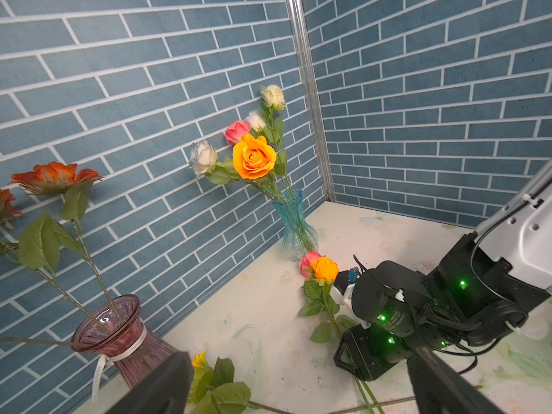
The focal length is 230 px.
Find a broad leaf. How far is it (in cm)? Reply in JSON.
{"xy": [78, 194], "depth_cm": 37.8}
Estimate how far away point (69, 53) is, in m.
0.409
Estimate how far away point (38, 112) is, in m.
0.394
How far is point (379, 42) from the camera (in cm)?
63.0
